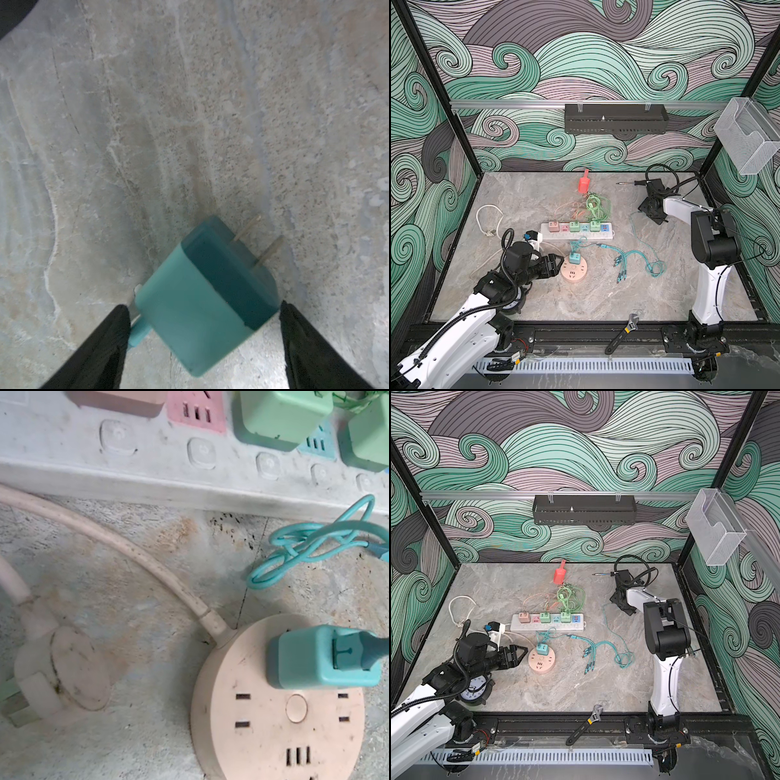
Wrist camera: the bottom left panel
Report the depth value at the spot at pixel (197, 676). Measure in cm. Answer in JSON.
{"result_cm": 21}
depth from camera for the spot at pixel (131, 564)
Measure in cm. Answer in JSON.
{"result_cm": 22}
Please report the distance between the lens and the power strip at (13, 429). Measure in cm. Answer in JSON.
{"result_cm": 18}
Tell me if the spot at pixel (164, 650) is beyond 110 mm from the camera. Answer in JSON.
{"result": true}
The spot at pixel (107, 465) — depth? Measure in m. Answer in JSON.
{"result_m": 0.19}
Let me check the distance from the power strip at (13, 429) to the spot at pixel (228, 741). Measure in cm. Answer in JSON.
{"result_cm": 16}
